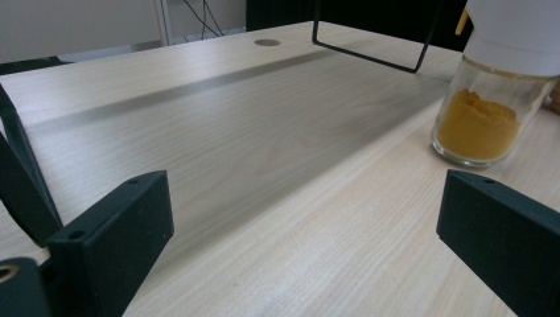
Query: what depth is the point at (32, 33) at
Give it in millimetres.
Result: About 1372 millimetres.
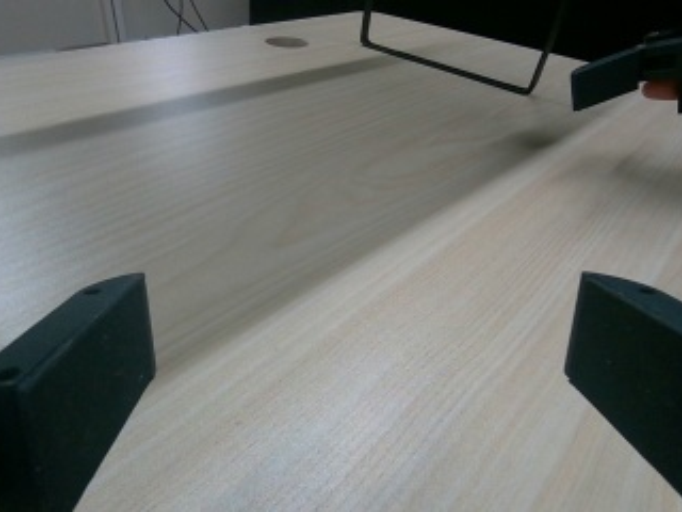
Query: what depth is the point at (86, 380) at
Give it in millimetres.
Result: About 70 millimetres.
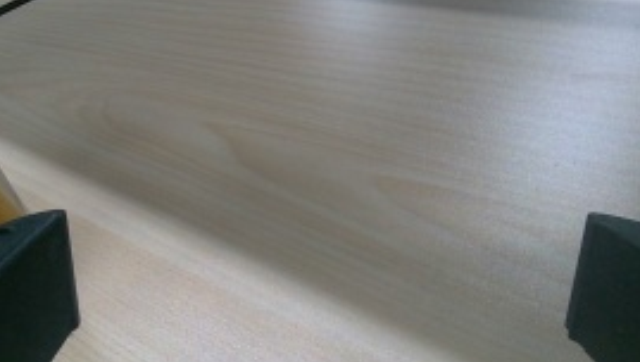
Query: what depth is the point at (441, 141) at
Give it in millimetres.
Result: About 222 millimetres.
